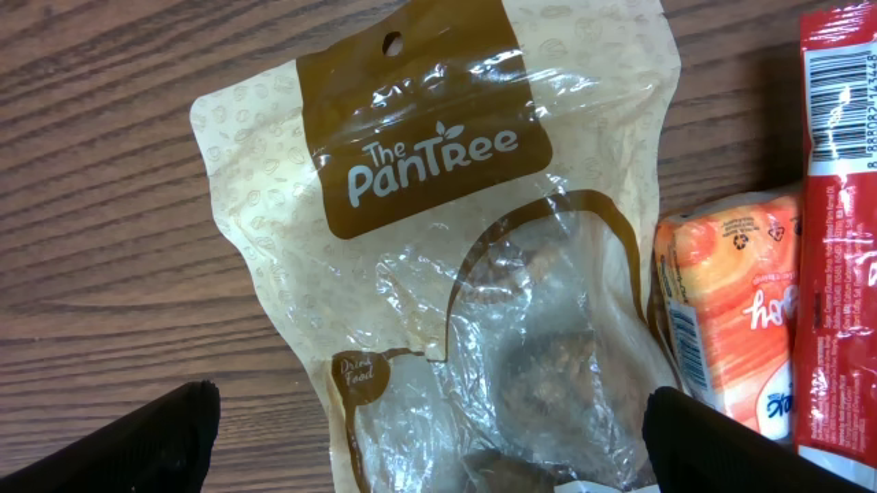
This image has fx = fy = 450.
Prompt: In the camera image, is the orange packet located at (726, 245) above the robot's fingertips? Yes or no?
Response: Yes.

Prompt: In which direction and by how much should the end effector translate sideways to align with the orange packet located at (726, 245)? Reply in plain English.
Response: Approximately 86 millimetres right.

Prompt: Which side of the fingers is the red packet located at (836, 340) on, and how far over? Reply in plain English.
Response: Roughly 113 millimetres right for the red packet located at (836, 340).

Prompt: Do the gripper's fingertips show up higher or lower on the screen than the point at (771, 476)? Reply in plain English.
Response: In the picture, the gripper's fingertips appear higher than the point at (771, 476).

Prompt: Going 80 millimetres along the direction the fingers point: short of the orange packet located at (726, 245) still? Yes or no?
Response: no

